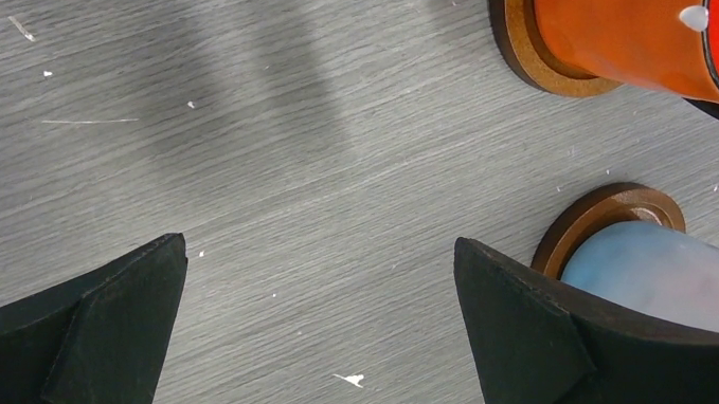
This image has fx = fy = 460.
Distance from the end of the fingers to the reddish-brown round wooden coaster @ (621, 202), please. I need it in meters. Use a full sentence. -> The Euclidean distance from the gripper fingertips to the reddish-brown round wooden coaster @ (621, 202) is 0.214 meters.
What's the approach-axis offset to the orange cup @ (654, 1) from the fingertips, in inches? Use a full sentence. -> Along the tool axis, the orange cup @ (654, 1) sits beyond the tool tip by 2.4 inches.
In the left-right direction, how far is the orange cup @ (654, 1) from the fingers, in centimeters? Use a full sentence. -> With respect to the gripper tips, the lateral displacement of the orange cup @ (654, 1) is 11.1 centimeters right.
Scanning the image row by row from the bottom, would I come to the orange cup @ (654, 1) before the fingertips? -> No.
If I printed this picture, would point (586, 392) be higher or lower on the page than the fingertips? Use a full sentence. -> Point (586, 392) is lower in the picture.
